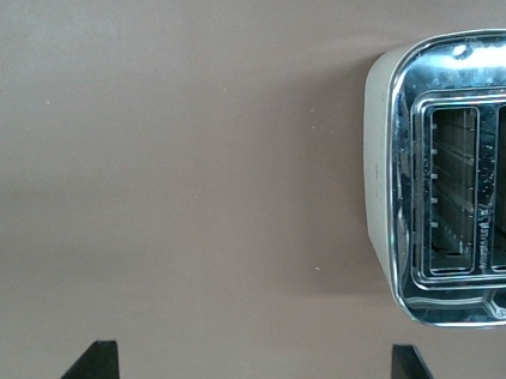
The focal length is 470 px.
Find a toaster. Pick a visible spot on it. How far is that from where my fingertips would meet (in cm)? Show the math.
Where the fingertips would meet: at (259, 354), depth ≈ 16.4 cm
Toaster: at (474, 112), depth ≈ 36.8 cm
Ahead = object depth - fingertip depth = 36.8 - 16.4 = 20.4 cm
Right of the fingertips ≈ 15.8 cm
Down from the fingertips ≈ -11.8 cm
Distance = √(ahead² + right² + down²) = √(20.4² + 15.8² + (-11.8)²) = 28.4 cm
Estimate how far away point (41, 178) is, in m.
0.559
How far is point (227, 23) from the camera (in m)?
0.520
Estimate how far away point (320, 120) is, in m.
0.542
